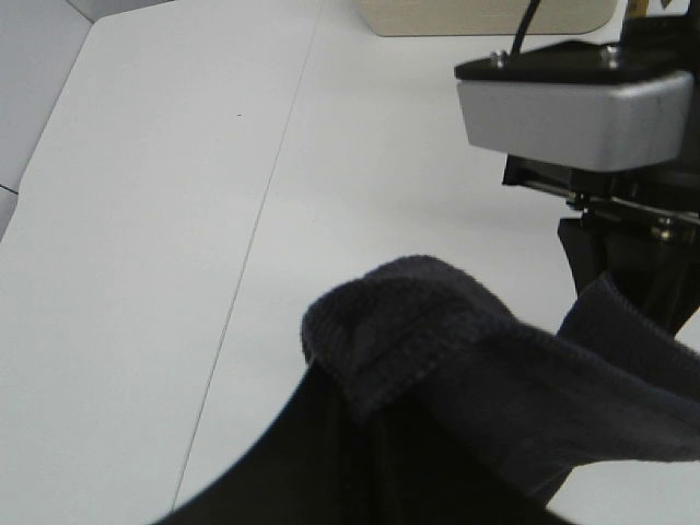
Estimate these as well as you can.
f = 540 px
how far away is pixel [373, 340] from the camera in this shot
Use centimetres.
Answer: Approximately 9.9 cm.
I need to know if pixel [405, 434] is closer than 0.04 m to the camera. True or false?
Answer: false
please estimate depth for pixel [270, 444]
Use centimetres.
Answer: That's 7.8 cm.
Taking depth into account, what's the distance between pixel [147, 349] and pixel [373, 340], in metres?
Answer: My estimate is 0.702 m.
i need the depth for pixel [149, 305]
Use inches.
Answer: That's 30.0 in.
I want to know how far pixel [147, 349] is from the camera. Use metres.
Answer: About 0.732 m.
